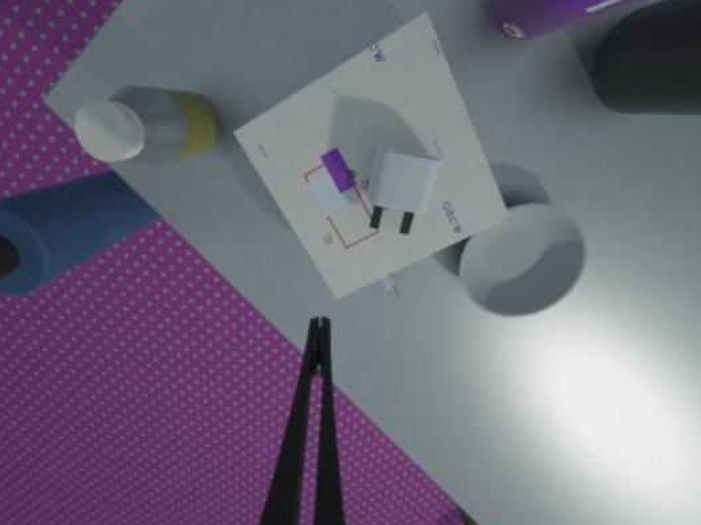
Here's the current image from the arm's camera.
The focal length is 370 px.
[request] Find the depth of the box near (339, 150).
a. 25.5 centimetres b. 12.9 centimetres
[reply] a
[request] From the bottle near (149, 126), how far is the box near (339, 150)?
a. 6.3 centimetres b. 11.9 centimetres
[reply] b
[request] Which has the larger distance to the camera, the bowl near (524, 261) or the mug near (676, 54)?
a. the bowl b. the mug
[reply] a
